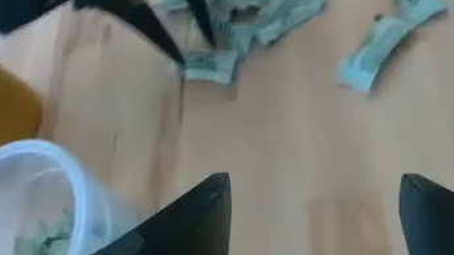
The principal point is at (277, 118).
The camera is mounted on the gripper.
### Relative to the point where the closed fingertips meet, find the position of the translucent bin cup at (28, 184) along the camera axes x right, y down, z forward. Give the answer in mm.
(-150, 18, 130)

